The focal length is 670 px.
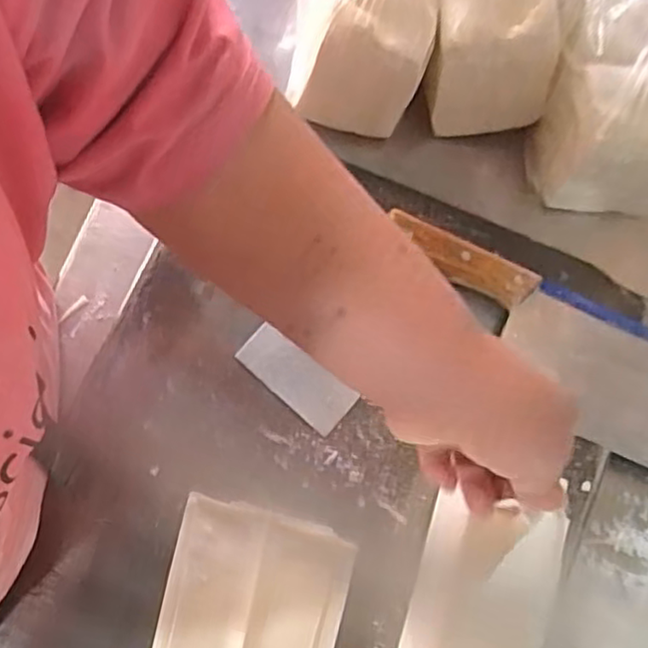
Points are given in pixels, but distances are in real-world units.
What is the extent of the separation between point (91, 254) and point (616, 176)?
1.276ft

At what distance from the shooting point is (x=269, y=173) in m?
0.29

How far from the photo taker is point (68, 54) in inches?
8.88

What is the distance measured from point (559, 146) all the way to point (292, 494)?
31.3cm

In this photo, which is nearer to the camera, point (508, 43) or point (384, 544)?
point (384, 544)

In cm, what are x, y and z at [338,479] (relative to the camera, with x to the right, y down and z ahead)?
(0.7, 11.1, 48.2)

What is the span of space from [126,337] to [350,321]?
0.760 ft

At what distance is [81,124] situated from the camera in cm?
25.0

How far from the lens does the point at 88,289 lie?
504 mm

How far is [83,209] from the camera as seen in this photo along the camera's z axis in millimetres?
464

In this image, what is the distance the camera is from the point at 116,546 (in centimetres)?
43.1

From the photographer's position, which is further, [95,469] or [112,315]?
[112,315]

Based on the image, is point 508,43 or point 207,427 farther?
point 508,43

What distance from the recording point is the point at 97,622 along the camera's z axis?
41.6 cm

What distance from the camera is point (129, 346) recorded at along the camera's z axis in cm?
47.8

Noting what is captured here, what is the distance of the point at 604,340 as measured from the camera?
545mm

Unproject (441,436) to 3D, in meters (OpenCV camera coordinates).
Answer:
(0.050, 0.054, 0.328)

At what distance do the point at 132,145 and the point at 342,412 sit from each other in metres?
0.27

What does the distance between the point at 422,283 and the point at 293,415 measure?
0.670 feet

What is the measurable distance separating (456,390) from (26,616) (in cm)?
32.0

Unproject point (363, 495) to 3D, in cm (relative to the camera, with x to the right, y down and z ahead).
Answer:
(2.4, 12.2, 48.4)
